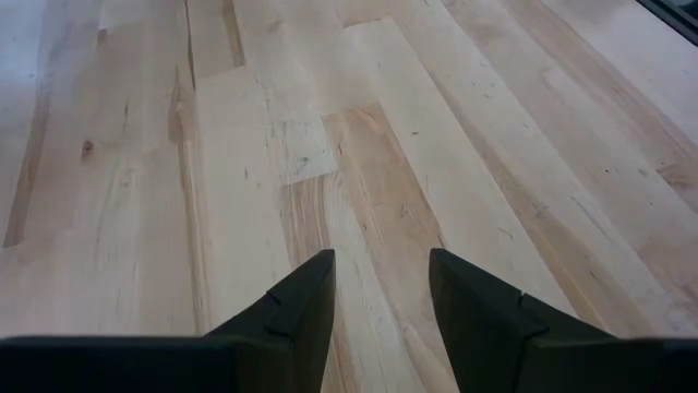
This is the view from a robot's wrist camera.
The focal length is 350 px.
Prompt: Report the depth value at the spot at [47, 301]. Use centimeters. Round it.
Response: 20 centimeters

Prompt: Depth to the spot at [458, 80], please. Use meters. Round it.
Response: 0.26 meters

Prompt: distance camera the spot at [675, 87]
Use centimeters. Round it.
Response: 24 centimeters

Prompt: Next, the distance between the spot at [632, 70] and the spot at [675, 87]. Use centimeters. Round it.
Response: 3 centimeters

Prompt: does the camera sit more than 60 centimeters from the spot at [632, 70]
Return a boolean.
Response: False

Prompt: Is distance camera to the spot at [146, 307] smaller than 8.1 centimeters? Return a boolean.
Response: False

